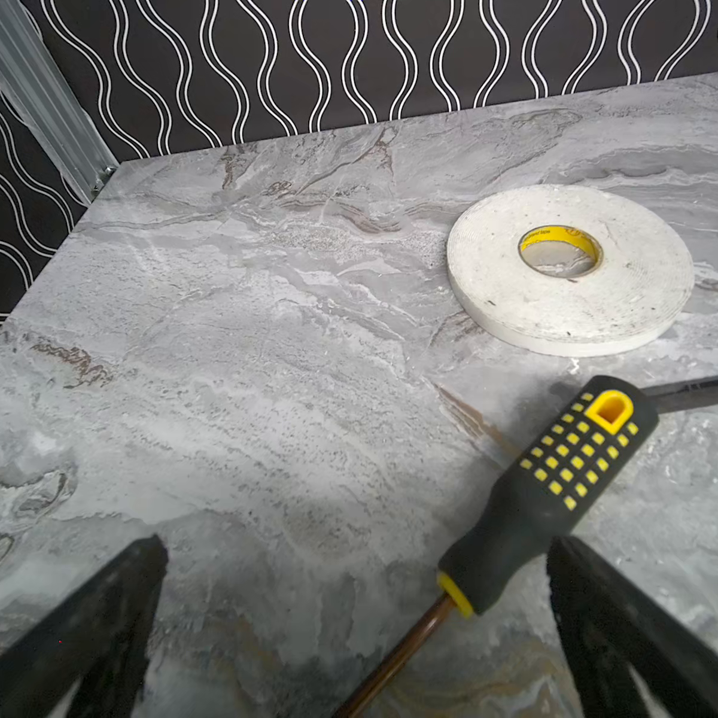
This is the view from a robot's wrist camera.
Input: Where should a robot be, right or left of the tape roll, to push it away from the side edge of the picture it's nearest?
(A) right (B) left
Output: A
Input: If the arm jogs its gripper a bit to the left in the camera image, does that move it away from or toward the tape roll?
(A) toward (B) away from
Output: B
